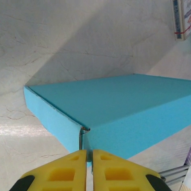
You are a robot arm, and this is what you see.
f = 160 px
### how far ahead of the gripper tips is the white label at (185, 19) along its axis
Reply in plain English.
Approximately 26.3 cm.

### How big is the sideways gap from the hand to the white label at (185, 19), and which way? Reply in plain English.
That's 18.5 cm to the right.

